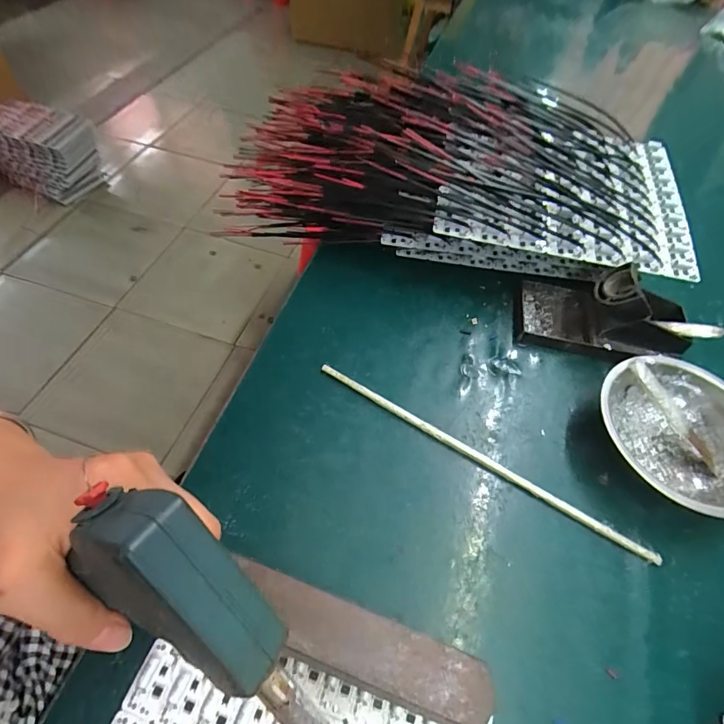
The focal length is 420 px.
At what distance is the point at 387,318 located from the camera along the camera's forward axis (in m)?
0.392

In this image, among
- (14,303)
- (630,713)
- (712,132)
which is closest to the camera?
(630,713)

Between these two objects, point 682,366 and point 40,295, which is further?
point 40,295

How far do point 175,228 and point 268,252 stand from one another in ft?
1.072

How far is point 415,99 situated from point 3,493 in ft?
1.554

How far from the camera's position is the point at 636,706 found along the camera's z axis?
24.8 centimetres

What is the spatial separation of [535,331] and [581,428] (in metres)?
0.097

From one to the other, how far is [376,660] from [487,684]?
6.5 centimetres

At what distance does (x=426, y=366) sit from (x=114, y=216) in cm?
138.7

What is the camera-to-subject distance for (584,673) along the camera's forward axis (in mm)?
255

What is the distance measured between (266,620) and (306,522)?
4.75 inches

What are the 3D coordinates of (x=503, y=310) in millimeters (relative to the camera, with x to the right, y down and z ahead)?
(141, -52, 415)

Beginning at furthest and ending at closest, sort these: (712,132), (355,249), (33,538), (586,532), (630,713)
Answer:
(712,132), (355,249), (586,532), (630,713), (33,538)

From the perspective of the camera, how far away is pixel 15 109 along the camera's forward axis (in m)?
1.272

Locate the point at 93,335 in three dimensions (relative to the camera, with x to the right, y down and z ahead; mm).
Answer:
(-753, -74, 1173)

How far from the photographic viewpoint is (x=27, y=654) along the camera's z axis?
0.300 m

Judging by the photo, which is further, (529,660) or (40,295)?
(40,295)

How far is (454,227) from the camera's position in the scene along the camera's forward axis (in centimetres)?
38.3

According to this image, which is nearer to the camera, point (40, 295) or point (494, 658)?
point (494, 658)

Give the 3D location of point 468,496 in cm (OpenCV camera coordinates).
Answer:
(8.0, 10.0, 31.2)

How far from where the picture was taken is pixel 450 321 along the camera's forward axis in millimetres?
401

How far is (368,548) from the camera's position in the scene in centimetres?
28.3

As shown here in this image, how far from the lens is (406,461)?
12.75 inches
